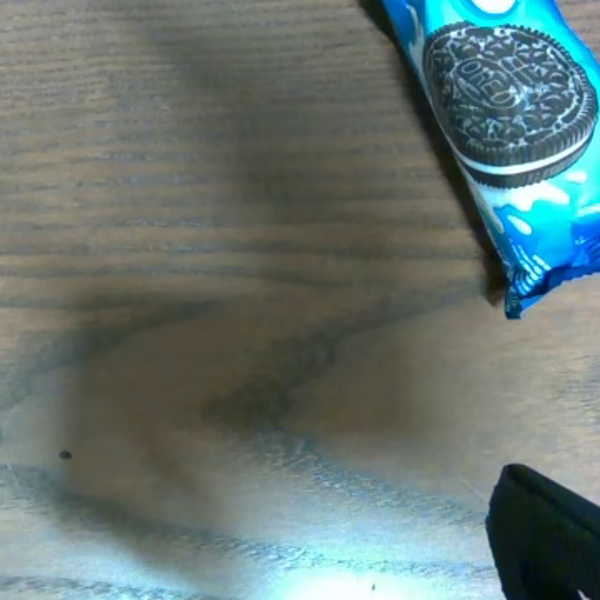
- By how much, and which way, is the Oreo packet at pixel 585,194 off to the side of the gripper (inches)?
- Roughly 3 in right for the Oreo packet at pixel 585,194.
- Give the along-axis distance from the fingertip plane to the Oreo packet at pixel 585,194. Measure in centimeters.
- Still 6 cm.
